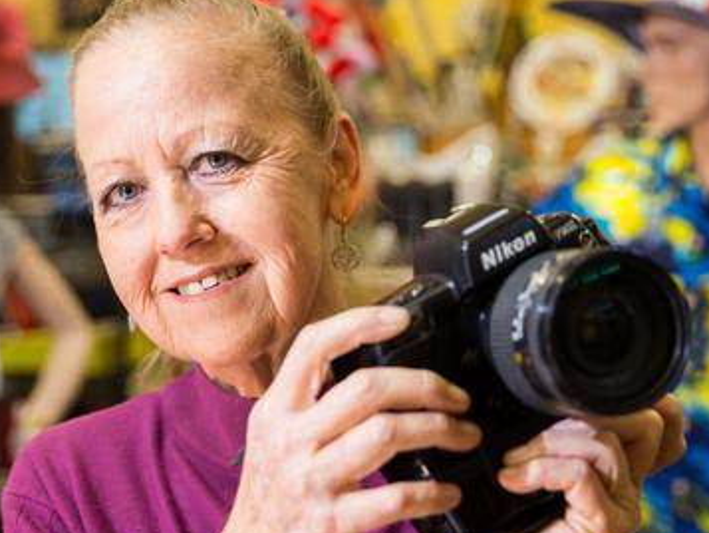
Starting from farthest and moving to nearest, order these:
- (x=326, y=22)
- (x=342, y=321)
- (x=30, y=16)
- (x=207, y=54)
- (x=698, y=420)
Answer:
(x=30, y=16), (x=326, y=22), (x=698, y=420), (x=207, y=54), (x=342, y=321)

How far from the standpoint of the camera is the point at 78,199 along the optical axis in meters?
2.02

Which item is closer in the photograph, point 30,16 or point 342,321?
point 342,321

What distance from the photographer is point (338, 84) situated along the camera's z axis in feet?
9.55

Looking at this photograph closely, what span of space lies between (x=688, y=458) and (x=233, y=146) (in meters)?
1.25

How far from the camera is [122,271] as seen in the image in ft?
3.31

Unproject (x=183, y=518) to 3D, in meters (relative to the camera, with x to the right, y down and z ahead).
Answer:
(-0.11, 0.17, 1.03)

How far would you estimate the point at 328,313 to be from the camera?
3.51 ft

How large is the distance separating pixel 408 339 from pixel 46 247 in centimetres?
325

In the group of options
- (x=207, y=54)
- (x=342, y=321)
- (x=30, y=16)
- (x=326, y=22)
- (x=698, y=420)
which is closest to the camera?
(x=342, y=321)

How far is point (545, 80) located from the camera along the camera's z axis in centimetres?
419

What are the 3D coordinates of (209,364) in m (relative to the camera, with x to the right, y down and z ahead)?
(-0.10, 0.06, 1.01)

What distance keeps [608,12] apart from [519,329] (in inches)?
69.7

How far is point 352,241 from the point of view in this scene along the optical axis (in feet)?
3.88

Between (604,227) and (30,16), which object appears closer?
(604,227)

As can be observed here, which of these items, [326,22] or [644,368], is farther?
[326,22]

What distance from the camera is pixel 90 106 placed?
1020 millimetres

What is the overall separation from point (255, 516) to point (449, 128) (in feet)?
11.0

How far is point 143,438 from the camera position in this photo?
107 cm

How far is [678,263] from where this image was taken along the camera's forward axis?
6.96ft

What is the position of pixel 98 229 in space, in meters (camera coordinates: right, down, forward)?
(-0.17, -0.02, 1.03)

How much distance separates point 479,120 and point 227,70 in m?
3.27

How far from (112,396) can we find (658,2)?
1.96 meters
